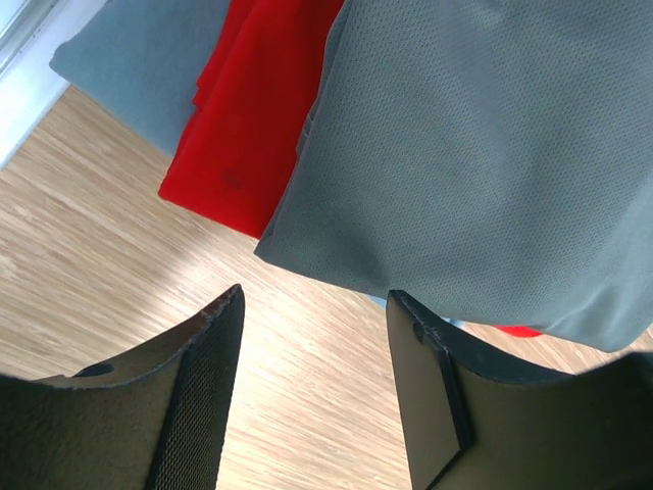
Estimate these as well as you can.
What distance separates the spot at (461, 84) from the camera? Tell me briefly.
The camera is 12.8 centimetres from the spot at (461, 84).
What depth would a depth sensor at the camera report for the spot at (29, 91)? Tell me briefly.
Its depth is about 16.8 centimetres.
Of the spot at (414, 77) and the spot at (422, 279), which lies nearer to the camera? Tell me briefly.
The spot at (414, 77) is the nearer one.
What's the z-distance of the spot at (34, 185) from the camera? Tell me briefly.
About 17.7 centimetres from the camera.
